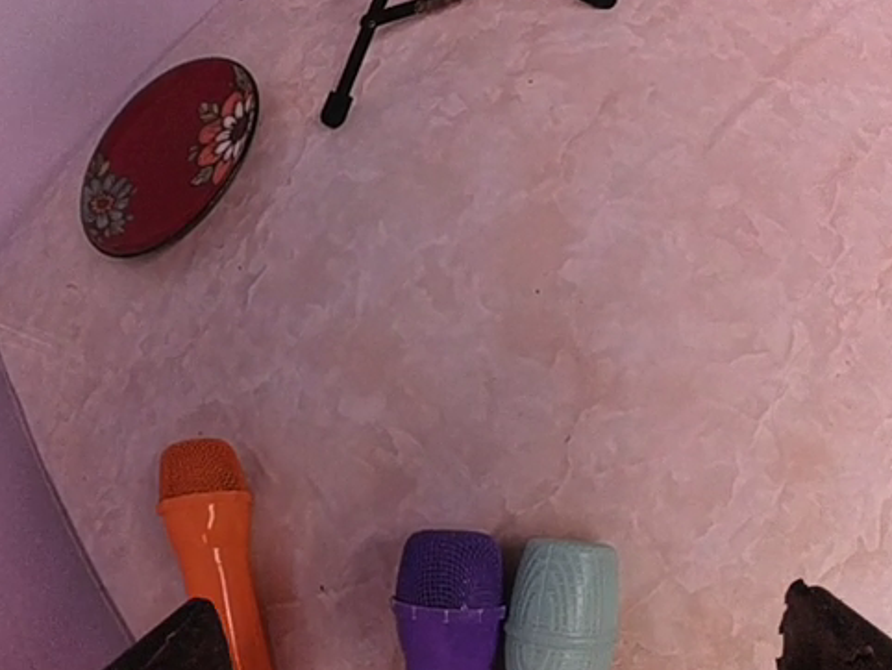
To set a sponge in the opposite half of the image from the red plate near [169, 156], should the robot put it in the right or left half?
right

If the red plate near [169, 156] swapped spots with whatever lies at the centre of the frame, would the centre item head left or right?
left

